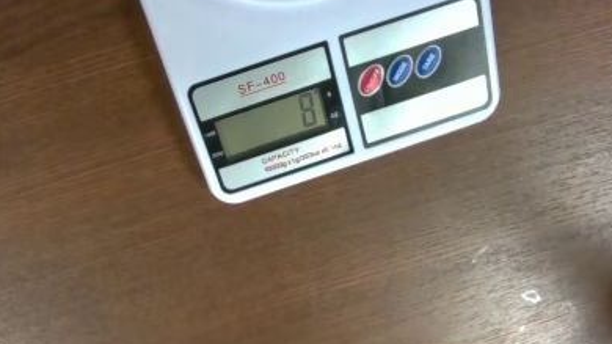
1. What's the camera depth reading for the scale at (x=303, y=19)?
23.4 centimeters
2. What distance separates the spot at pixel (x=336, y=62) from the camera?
24.3 centimeters
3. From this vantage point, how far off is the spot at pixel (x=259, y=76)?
23.8 centimeters
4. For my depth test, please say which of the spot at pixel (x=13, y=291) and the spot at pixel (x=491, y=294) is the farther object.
the spot at pixel (x=491, y=294)
